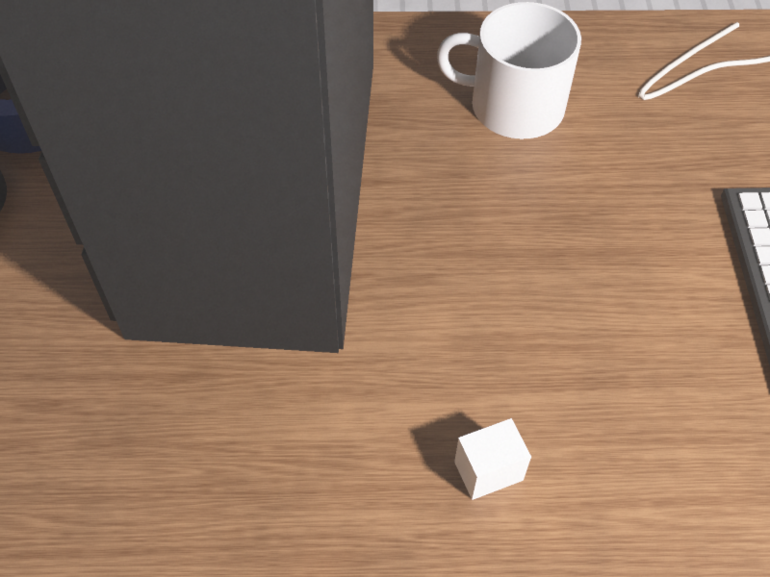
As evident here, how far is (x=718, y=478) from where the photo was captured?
2.255 ft

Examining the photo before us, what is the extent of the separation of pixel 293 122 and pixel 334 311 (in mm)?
196

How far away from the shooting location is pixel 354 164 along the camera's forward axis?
74.5cm

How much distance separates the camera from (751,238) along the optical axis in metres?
0.790

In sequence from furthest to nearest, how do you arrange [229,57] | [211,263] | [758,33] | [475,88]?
[758,33]
[475,88]
[211,263]
[229,57]

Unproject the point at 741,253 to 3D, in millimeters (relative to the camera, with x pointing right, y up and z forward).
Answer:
(296, 29, 787)

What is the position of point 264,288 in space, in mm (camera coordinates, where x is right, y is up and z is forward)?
(-86, 0, 672)

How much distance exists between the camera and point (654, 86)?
90.7cm

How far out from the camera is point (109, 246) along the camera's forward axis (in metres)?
0.642

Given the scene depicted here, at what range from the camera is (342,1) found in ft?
1.836

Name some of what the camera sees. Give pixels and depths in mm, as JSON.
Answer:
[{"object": "block", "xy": [492, 459], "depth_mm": 649}]

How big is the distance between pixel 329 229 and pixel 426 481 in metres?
0.204

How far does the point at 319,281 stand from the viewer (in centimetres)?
65.9

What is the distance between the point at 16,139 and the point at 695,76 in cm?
63.2

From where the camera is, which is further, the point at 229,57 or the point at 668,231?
the point at 668,231

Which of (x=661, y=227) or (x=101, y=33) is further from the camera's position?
(x=661, y=227)

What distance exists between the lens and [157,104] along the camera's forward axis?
52.3 centimetres

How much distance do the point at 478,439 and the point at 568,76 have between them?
34.7 cm
